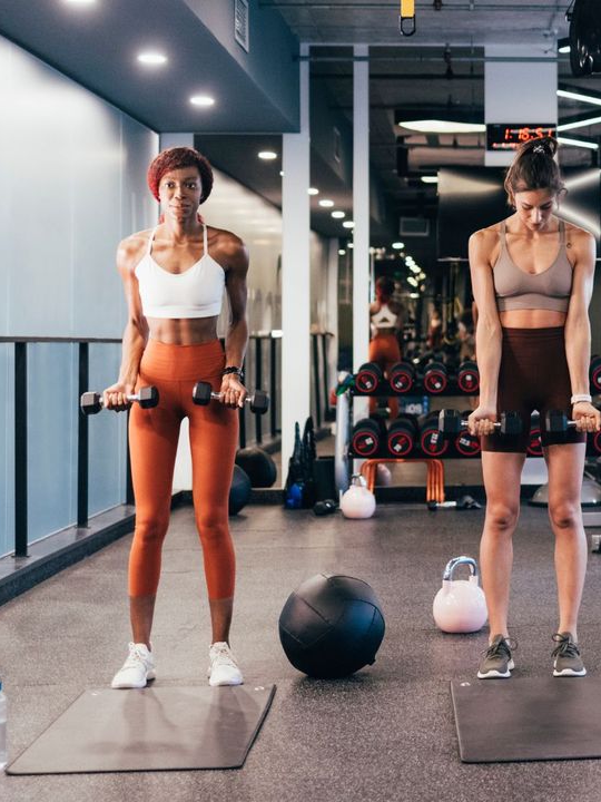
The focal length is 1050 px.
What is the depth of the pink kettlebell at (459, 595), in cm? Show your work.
Endpoints: (460, 555), (460, 634)
Physical size ≈ 26.4 cm
Apparent size = 634 - 555 = 79 px
Depth = focal length · physical size / apparent size = 1050 · 26.4 / 79 = 350.9 cm
